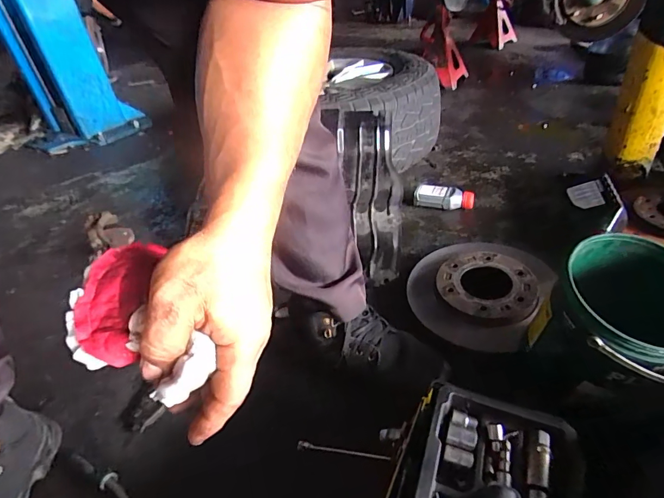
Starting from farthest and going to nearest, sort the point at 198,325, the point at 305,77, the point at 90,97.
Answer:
the point at 90,97 → the point at 305,77 → the point at 198,325

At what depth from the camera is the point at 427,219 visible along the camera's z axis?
101.7 centimetres

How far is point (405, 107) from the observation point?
110.3cm

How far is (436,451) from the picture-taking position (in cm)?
39.5

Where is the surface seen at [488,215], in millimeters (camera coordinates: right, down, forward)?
(401, -87, 1003)

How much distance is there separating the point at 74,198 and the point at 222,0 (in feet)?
4.25

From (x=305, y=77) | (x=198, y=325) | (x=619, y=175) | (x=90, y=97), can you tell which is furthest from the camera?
(x=90, y=97)

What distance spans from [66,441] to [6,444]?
4.80 inches

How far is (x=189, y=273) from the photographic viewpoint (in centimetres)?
25.4

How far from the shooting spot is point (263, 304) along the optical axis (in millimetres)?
286

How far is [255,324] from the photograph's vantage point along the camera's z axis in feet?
0.90

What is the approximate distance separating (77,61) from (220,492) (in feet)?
5.86

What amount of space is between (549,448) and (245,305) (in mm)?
356

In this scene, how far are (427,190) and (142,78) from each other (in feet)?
7.19

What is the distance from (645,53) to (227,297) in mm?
1123

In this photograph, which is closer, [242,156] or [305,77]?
[242,156]

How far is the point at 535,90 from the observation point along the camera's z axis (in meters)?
1.78

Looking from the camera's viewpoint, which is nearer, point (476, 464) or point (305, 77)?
point (305, 77)

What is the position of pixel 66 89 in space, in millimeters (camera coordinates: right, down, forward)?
(-1025, -621, 1681)

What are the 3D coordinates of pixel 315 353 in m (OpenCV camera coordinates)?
(-0.024, 0.157, 0.611)

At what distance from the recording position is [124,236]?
3.514ft

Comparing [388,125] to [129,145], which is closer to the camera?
[388,125]

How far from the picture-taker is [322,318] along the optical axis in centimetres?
58.6
